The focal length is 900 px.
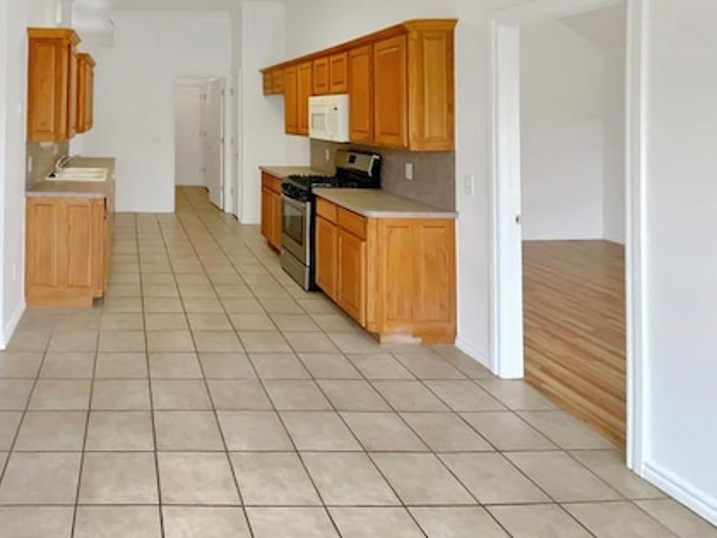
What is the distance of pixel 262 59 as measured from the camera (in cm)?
1188

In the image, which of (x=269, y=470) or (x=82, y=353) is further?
(x=82, y=353)

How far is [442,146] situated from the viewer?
18.6ft

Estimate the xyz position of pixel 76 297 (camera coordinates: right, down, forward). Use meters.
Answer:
(-2.11, 0.21, 6.73)

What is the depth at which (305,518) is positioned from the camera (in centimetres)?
311

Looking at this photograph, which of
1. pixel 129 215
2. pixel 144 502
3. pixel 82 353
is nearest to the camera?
pixel 144 502

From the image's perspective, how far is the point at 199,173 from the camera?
19.1m

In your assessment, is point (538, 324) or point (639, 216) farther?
point (538, 324)

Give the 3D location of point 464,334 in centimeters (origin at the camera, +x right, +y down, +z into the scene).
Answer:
(66, 41, 564)

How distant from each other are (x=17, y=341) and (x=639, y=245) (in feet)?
12.8

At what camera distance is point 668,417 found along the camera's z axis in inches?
136

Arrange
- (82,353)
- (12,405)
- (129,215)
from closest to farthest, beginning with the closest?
(12,405), (82,353), (129,215)

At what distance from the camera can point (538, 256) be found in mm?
9750

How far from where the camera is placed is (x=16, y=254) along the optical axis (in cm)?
617

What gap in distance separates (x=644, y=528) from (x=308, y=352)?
284 centimetres

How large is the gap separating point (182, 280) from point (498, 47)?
4.06 meters

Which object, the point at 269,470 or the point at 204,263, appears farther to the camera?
the point at 204,263

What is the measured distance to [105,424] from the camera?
4086mm

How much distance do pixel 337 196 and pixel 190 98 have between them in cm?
1305

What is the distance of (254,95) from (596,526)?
9708 millimetres

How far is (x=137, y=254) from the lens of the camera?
943 centimetres

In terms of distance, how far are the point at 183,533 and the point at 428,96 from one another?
11.4 ft

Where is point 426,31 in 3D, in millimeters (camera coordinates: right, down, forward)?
(418, -1447, 5612)
